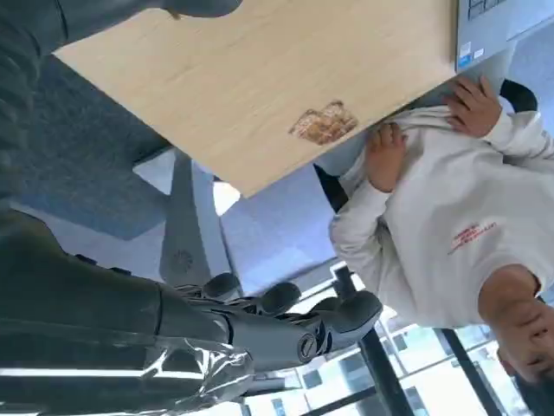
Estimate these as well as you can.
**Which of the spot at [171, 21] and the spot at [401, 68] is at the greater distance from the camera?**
The spot at [401, 68].

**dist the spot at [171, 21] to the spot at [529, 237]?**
0.911 metres.

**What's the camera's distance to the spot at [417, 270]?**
0.977 metres.

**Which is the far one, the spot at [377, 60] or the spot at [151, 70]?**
The spot at [377, 60].

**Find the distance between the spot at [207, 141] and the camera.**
0.557 metres.

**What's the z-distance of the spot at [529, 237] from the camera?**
0.888 metres.

